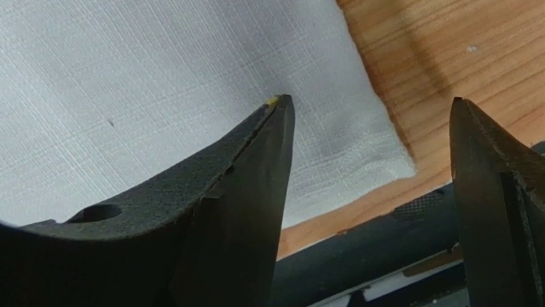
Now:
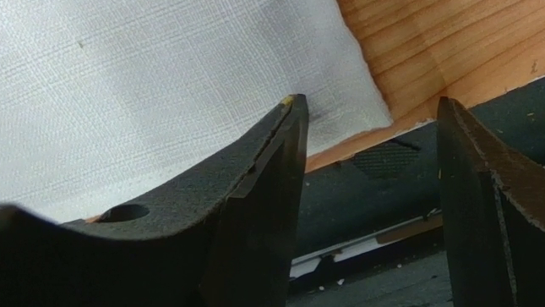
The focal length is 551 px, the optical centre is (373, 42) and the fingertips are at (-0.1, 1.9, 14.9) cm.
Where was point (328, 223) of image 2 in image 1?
[358, 264]
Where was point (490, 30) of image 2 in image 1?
[518, 95]
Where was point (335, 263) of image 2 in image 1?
[367, 301]
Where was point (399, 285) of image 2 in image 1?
out of view
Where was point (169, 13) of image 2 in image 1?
[200, 90]
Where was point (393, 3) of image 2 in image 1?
[431, 78]
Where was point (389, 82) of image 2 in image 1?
[421, 148]
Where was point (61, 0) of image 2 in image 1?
[89, 82]
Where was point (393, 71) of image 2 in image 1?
[427, 138]
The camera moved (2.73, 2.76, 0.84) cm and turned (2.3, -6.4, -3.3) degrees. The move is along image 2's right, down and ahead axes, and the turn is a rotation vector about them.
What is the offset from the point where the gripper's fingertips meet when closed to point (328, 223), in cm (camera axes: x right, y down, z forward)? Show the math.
In image 1: (358, 264)
Lens distortion: small
With the camera's turn undone = (358, 264) rotated by (-2.3, 6.4, 3.3) degrees = (406, 291)
Disparity in x = 406 - 328 = 78 px
Pixels from centre = 406 - 373 = 33 px
Depth = (focal length * move right - pixels from centre * move ahead) / disparity = (551 * 2.73 - 33 * 0.84) / 78 = (1504.23 - 27.72) / 78 = 1476.51 / 78 = 18.9 cm
Right of the camera = (x - centre x) * depth / focal length = (328 - 373) * 18.9 / 551 = -1.5 cm
Down from the camera = (y - centre y) * depth / focal length = (223 - 42) * 18.9 / 551 = 6.2 cm
Offset = (right, down, depth) - fingertips = (-1.5, 6.2, 18.9) - (-0.1, 1.9, 14.9) = (-1.4, 4.3, 4.0) cm
Between the fingers? no
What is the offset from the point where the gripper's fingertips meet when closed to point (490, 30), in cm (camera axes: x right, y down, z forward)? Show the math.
In image 1: (518, 95)
Lens distortion: small
With the camera's turn undone = (518, 95) rotated by (-2.3, 6.4, 3.3) degrees = (583, 130)
Disparity in y = 130 - 30 = 100 px
Pixels from centre = 130 - 42 = 88 px
Depth = (focal length * move down - pixels from centre * move ahead) / disparity = (551 * 2.76 - 88 * 0.84) / 100 = (1520.76 - 73.92) / 100 = 1446.84 / 100 = 14.5 cm
Right of the camera = (x - centre x) * depth / focal length = (490 - 373) * 14.5 / 551 = 3.1 cm
Down from the camera = (y - centre y) * depth / focal length = (30 - 42) * 14.5 / 551 = -0.3 cm
Offset = (right, down, depth) - fingertips = (3.1, -0.3, 14.5) - (-0.1, 1.9, 14.9) = (3.2, -2.2, -0.4) cm
Between the fingers? maybe
